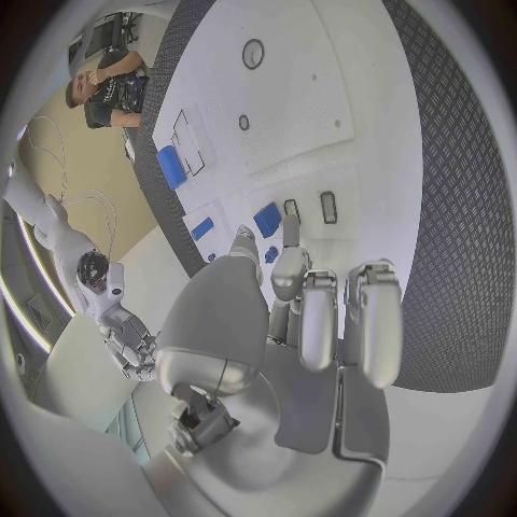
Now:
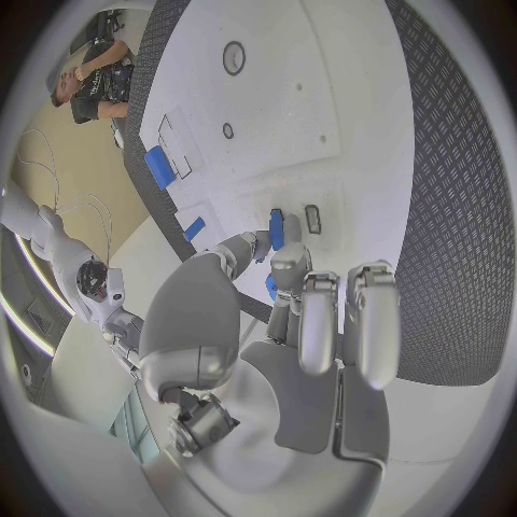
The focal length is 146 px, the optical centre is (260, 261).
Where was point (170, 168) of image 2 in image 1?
[182, 167]
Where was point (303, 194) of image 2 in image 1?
[318, 182]
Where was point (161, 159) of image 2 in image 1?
[173, 159]
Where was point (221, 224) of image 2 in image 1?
[230, 223]
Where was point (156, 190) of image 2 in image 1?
[166, 190]
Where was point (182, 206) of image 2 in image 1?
[191, 207]
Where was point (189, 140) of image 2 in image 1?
[203, 135]
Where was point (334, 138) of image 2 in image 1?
[347, 122]
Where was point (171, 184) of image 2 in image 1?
[182, 185]
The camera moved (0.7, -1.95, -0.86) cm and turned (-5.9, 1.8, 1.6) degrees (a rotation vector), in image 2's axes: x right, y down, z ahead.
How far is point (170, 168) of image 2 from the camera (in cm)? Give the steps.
Match in image 1: (182, 167)
Lens distortion: too large to triangulate
Estimated depth ~ 19.2 cm
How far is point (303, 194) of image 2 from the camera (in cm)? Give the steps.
Match in image 1: (318, 182)
Lens distortion: too large to triangulate
Estimated depth ~ 10.8 cm
